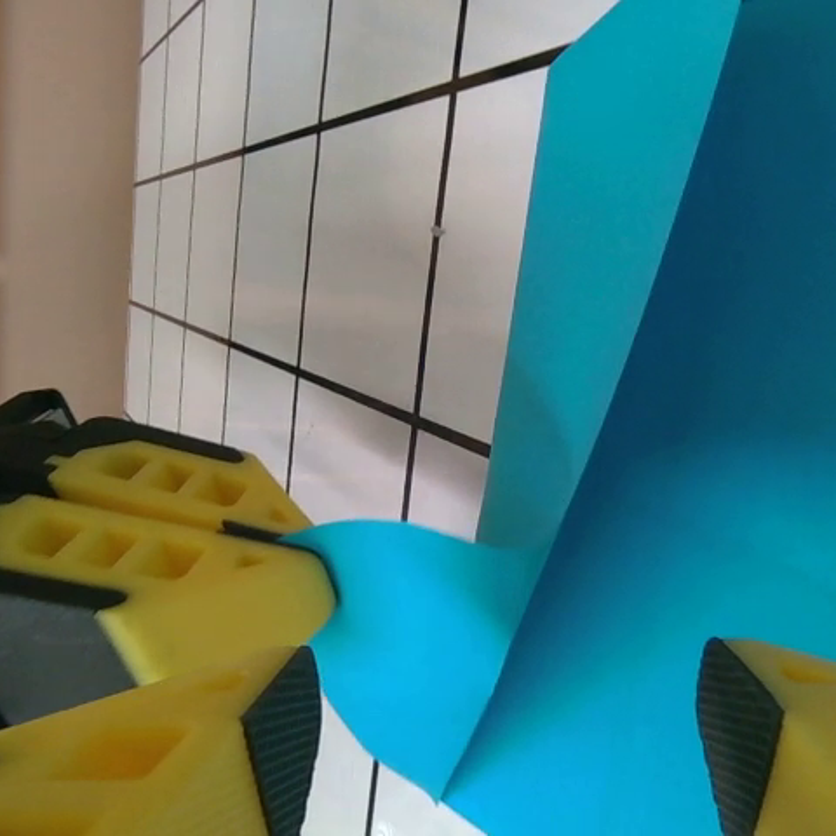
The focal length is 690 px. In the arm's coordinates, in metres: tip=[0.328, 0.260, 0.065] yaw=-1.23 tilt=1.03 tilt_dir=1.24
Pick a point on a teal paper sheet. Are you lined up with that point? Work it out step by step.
Teal paper sheet: pixel (697, 453)
Where the gripper would land if it went straight down: (740, 627)
Error right in the picture ≈ -0.007 m
Error up in the picture ≈ 0.032 m
Picture right, in the arm's axes = (cos(yaw), sin(yaw)) = (cos(-1.23), sin(-1.23)) = (0.334, -0.942)
Picture up, in the arm's axes = (-sin(yaw), cos(yaw)) = (0.942, 0.334)
Move = error right × picture right + error up × picture up = -0.007 × (0.334, -0.942) + 0.032 × (0.942, 0.334) = (0.028, 0.017) m
New position = tip + move = (0.328, 0.260) + (0.028, 0.017) = (0.356, 0.277) m
Length of the move = √(0.028² + 0.017²) = 0.033 m
Lined up (within 0.02 m)? 0.033 ≥ 0.02, so no
